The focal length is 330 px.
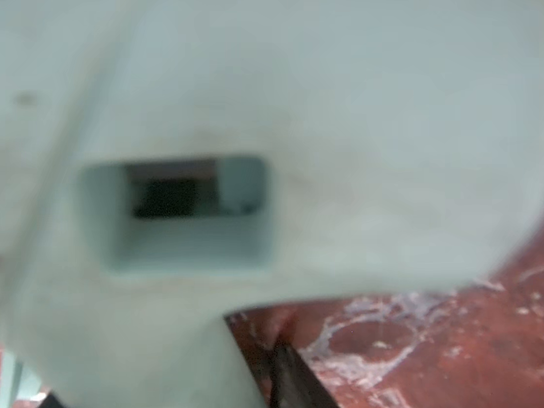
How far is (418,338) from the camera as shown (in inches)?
4.08

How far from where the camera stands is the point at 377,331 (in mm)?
101

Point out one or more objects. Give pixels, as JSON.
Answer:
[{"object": "pale green glue gun", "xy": [182, 63]}]

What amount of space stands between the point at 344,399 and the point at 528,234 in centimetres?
6.6

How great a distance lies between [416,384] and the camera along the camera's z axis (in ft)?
0.373

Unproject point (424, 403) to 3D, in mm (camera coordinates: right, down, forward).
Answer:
(43, 55, 119)

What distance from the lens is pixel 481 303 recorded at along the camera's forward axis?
0.099 metres

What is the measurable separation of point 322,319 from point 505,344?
0.047 meters

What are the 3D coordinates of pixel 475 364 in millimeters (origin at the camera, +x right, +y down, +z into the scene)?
(52, 40, 110)

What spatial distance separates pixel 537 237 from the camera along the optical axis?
0.293 ft

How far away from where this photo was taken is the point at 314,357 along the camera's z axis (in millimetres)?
105

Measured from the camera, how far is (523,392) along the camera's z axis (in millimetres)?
118

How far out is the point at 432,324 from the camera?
0.101m

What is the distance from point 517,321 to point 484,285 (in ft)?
0.050
